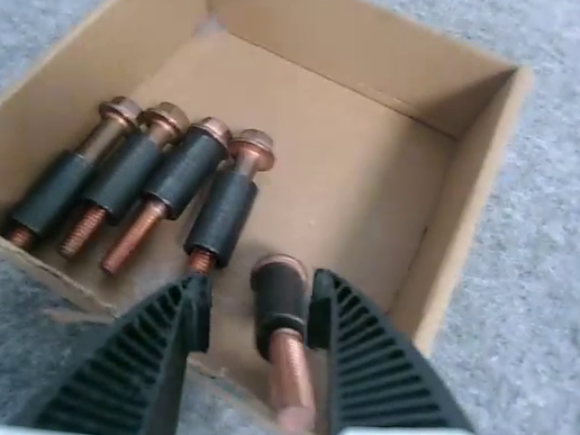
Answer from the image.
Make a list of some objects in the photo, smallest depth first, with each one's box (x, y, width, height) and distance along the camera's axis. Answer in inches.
- copper bolt: [269, 328, 47, 106], 4.8 in
- black cylindrical sleeve: [251, 262, 57, 98], 6.0 in
- copper bolt: [6, 225, 29, 26], 7.2 in
- copper bolt: [188, 248, 28, 27], 7.3 in
- black cylindrical sleeve: [184, 170, 73, 98], 7.4 in
- black cylindrical sleeve: [11, 151, 82, 87], 7.5 in
- copper bolt: [100, 199, 67, 78], 7.6 in
- black cylindrical sleeve: [83, 133, 80, 90], 7.7 in
- black cylindrical sleeve: [144, 127, 82, 92], 7.8 in
- copper bolt: [228, 129, 46, 50], 8.1 in
- copper bolt: [192, 117, 40, 31], 8.1 in
- copper bolt: [58, 102, 131, 157], 8.2 in
- copper bolt: [75, 97, 67, 67], 8.2 in

